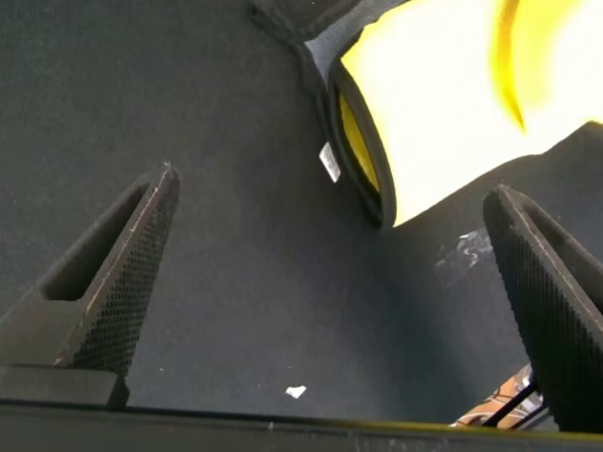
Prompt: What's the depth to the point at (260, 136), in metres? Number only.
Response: 0.268

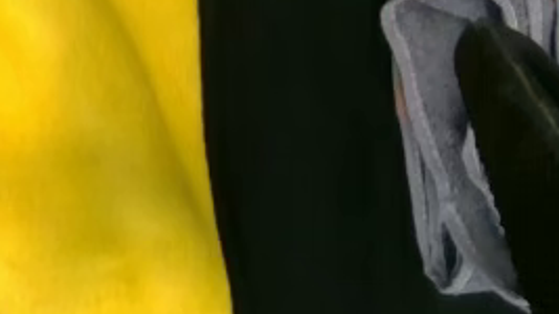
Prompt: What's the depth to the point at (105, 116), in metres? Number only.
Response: 0.246

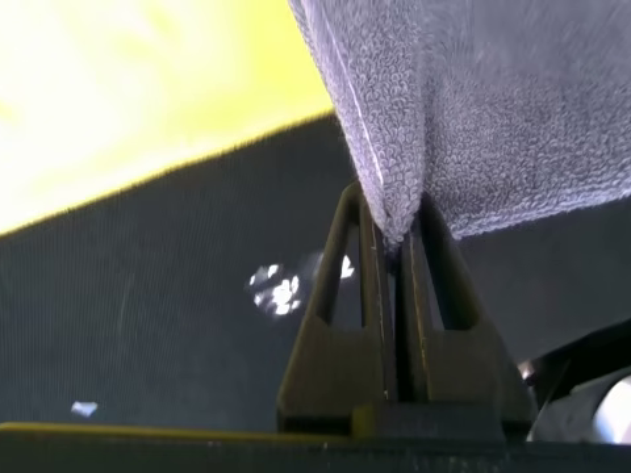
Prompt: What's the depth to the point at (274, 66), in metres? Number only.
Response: 0.179

